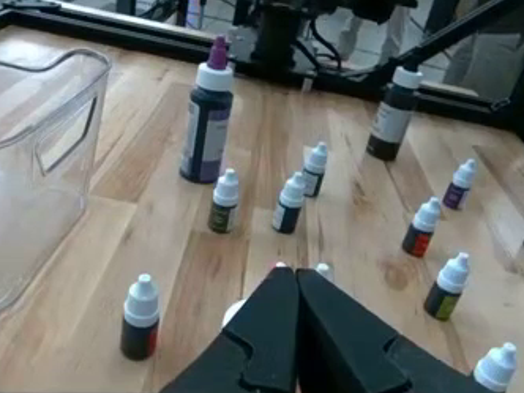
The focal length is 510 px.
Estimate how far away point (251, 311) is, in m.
0.082
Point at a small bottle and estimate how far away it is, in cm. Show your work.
Location: (393, 117)
Edge pixels: (378, 156), (410, 71)
Size in pixels = √((410 − 378)² + (156 − 71)²) = 91 px
Physical size ≈ 9.3 cm
Depth = focal length × physical size ÷ size in pixels = 510 × 9.3 ÷ 91 = 52.1 cm
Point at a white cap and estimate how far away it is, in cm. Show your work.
Location: (144, 294)
Edge pixels: (141, 275), (141, 327)
Size in pixels = 327 − 275 = 52 px
Physical size ≈ 2.6 cm
Depth = focal length × physical size ÷ size in pixels = 510 × 2.6 ÷ 52 = 25.5 cm
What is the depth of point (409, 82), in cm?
51.6
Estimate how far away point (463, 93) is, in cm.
75.0
